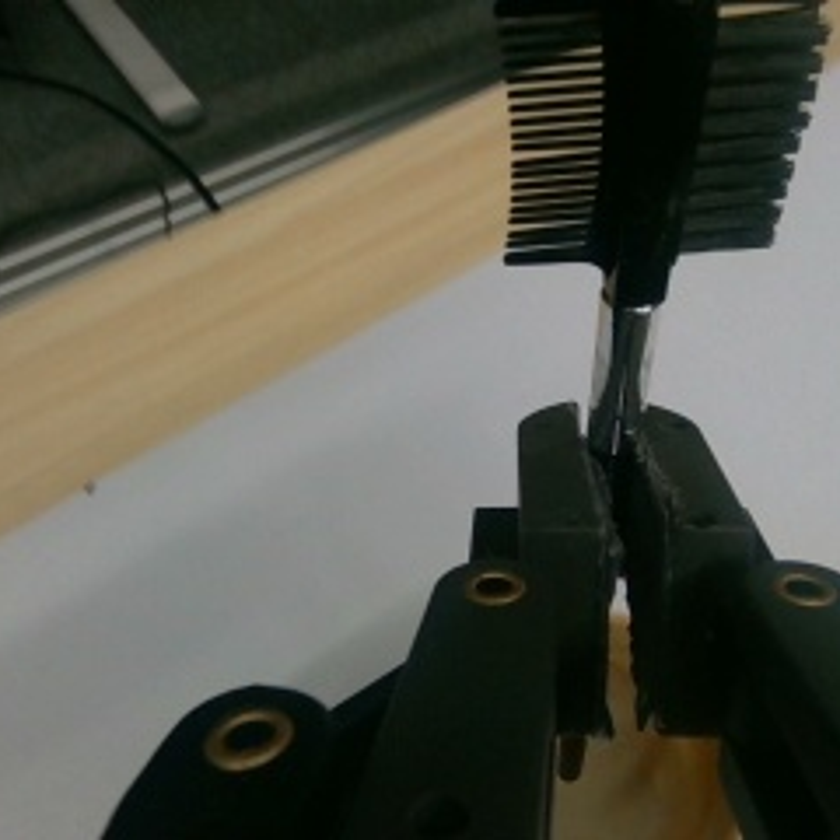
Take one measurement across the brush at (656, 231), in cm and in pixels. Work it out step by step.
Physical span: about 3.0 cm
Edge pixels: (509, 231), (771, 231)
Span in pixels = 771 - 509 = 262 px
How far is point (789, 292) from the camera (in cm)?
33.7
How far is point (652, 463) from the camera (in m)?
0.093
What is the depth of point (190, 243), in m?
0.328
